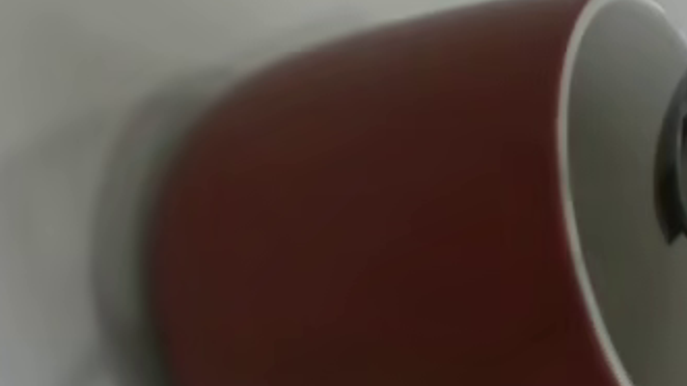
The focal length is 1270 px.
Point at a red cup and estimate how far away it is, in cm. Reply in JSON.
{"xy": [430, 314], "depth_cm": 18.9}
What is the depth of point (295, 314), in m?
0.204
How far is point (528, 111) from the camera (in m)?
0.180
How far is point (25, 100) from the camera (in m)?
0.217
